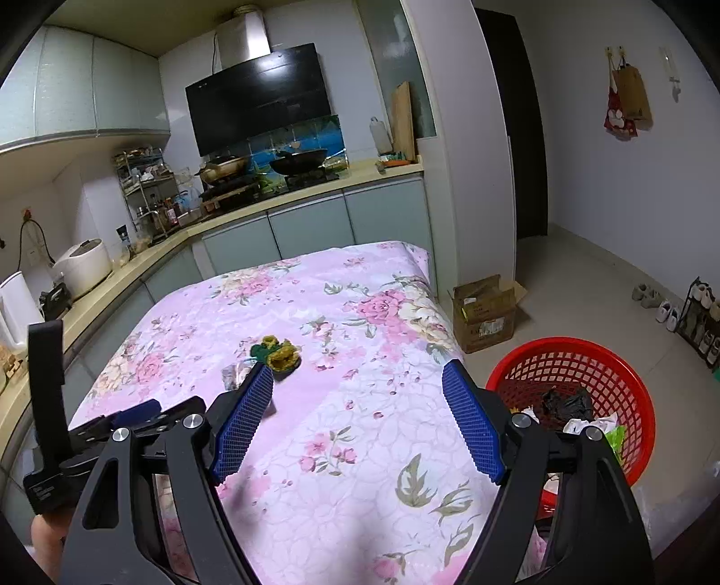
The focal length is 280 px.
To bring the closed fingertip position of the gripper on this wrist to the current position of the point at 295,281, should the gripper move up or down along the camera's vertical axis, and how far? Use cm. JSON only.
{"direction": "up", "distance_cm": 6.2}

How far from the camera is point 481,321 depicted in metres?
1.088

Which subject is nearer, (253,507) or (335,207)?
(253,507)

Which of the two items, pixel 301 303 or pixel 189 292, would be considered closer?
pixel 301 303

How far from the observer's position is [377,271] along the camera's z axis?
1.605ft

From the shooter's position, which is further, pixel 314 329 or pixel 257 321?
pixel 257 321

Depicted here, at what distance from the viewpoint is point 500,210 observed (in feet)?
3.353

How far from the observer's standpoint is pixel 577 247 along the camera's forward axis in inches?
67.17

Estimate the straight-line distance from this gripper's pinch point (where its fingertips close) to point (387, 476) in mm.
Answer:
116

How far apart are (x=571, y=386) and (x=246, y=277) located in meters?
0.639

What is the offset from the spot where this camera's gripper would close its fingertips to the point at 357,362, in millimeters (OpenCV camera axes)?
(-2, 37, 170)

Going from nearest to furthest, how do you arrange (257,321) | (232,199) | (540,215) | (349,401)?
1. (349,401)
2. (257,321)
3. (232,199)
4. (540,215)

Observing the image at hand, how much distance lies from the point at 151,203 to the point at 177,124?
2.022ft

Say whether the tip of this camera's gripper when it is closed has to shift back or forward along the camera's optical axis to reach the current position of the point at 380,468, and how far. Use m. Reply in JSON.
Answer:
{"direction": "forward", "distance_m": 0.057}

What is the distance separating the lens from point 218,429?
71 millimetres

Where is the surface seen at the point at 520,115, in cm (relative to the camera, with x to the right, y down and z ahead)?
(127.1, -140.4, 154.3)

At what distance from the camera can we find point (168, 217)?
1.269 meters

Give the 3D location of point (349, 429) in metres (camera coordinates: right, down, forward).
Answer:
(-0.007, 0.118, 0.225)

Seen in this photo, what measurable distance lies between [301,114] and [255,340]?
4.894 feet

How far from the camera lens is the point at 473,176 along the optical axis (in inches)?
37.27

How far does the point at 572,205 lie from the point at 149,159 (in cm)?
304.4

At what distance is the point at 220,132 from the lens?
131.0cm

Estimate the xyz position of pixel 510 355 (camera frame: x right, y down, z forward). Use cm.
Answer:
(16.4, 6.5, 26.2)

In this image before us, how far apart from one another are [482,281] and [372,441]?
1119 millimetres

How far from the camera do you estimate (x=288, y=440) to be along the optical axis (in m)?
0.227

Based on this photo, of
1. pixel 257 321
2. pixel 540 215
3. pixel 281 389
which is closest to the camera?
pixel 281 389

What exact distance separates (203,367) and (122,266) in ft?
3.649
